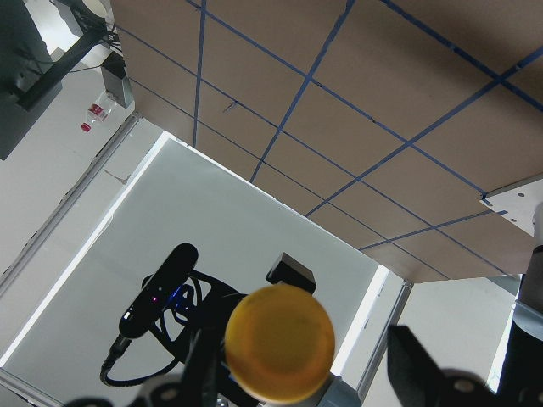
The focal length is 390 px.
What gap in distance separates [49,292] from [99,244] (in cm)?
37.5

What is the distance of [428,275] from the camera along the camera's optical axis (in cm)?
136.5

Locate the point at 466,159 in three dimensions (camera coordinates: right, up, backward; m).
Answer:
(0.366, 0.083, -0.748)

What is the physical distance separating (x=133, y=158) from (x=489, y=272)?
2.09 meters

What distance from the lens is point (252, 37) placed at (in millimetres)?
752

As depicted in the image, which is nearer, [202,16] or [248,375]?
[248,375]

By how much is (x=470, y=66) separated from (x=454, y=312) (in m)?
2.45

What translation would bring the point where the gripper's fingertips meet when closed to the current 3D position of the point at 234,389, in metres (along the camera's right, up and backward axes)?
(-0.030, -0.032, -0.029)

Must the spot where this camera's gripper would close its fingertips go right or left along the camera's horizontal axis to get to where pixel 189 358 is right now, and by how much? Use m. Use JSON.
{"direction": "left", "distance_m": 0.039}

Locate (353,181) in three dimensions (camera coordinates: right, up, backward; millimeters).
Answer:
(212, 57, -1046)

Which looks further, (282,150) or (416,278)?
(416,278)

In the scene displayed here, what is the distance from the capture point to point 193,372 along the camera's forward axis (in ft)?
0.40

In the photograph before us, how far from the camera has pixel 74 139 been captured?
95.25 inches

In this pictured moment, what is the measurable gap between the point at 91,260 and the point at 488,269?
6.844 feet

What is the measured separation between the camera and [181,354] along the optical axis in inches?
12.11

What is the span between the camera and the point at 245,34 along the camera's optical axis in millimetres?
754

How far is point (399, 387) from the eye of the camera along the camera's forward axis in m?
0.14

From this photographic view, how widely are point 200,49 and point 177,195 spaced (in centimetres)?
171.1

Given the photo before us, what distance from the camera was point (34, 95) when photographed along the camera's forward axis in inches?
42.36

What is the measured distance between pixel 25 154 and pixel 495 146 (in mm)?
2507

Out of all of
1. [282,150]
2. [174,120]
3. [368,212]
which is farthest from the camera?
[174,120]

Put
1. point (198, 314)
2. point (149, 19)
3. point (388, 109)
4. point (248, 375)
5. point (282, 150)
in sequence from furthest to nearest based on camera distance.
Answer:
point (282, 150)
point (149, 19)
point (388, 109)
point (198, 314)
point (248, 375)

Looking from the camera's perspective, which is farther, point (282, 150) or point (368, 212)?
point (368, 212)

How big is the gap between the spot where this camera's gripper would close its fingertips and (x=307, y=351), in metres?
0.01

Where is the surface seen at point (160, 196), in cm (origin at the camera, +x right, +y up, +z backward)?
(-70.7, 4.6, -248.1)

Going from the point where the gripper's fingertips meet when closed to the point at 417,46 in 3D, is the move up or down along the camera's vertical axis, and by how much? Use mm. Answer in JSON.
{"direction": "up", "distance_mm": 291}

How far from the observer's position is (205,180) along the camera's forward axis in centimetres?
254.6
